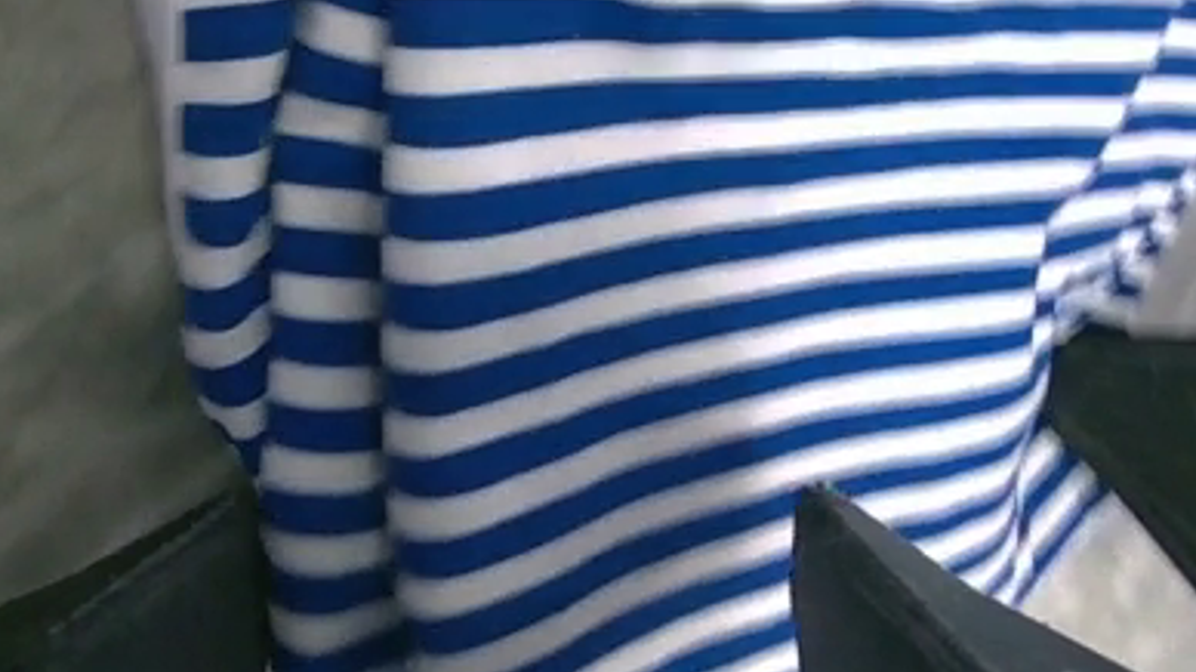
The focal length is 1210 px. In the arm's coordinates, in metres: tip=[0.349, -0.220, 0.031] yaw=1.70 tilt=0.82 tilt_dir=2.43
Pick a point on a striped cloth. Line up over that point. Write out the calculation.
Striped cloth: pixel (725, 26)
Spot straight below the gripper: (527, 508)
Error right in the image ~ 0.020 m
Error up in the image ~ 0.058 m
Image right, in the arm's axes = (cos(yaw), sin(yaw)) = (cos(1.70), sin(1.70)) = (-0.129, 0.992)
Image up, in the arm's axes = (-sin(yaw), cos(yaw)) = (-0.992, -0.129)
Move = error right * image right + error up * image up = 0.020 * (-0.129, 0.992) + 0.058 * (-0.992, -0.129) = (-0.060, 0.012) m
Target = tip + move = (0.349, -0.220) + (-0.060, 0.012) = (0.289, -0.208) m
Length of the move = sqrt((-0.060)**2 + 0.012**2) = 0.061 m
Already lined up (within 0.02 m)? 0.061 >= 0.02, so no
